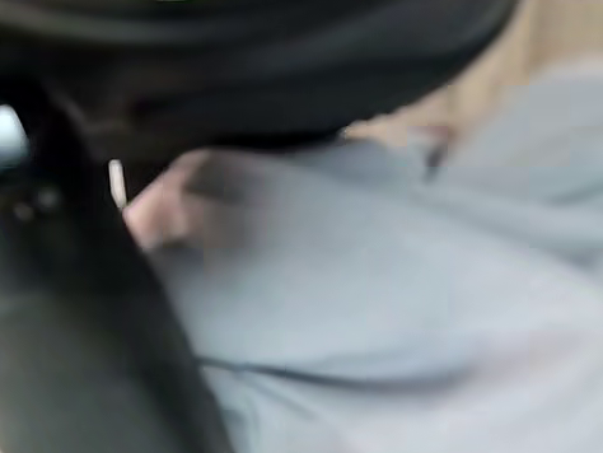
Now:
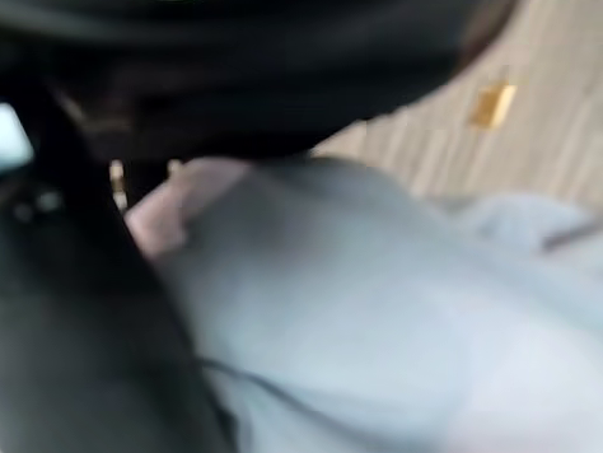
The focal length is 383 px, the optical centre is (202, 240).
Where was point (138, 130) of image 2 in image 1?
on the gripper
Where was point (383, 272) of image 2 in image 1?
hidden
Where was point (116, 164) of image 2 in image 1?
on the gripper
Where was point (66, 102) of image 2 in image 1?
on the gripper
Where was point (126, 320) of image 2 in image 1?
on the gripper
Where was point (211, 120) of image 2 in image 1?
on the gripper
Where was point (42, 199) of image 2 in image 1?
on the gripper
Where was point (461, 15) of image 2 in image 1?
on the gripper
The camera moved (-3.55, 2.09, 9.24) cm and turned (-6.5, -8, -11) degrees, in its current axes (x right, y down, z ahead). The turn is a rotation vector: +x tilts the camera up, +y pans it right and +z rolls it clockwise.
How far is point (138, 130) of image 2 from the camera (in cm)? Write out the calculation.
Same point in image 1: it moves with the camera, so can't triangulate
Depth ≈ 8.8 cm
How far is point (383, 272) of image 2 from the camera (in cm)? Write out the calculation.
Same point in image 1: hidden, so can't triangulate
Depth ≈ 9.6 cm
